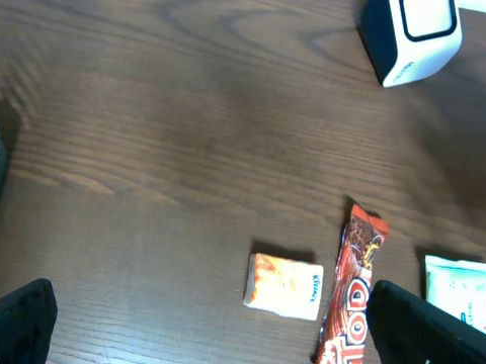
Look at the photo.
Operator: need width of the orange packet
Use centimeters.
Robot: To fit around the orange packet, the fingers should spread 7.5 cm.
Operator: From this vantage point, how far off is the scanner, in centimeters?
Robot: The image puts the scanner at a depth of 37.2 cm.
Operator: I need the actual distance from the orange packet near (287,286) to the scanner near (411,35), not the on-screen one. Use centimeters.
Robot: In the real scene, the orange packet and the scanner are separated by 31.6 cm, point to point.
